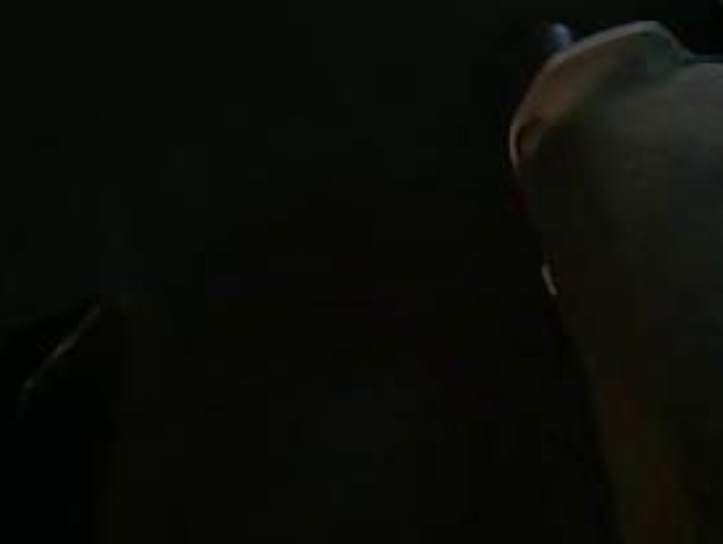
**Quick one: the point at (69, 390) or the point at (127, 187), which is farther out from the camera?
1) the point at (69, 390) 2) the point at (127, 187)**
2)

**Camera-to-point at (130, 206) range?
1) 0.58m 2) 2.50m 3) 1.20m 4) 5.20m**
1)

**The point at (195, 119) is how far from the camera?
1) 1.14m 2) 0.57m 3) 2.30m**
2)

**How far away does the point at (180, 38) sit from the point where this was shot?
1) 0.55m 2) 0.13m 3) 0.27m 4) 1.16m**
1)

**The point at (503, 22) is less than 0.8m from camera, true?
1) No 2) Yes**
2)

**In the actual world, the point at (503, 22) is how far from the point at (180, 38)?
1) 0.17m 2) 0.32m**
1)

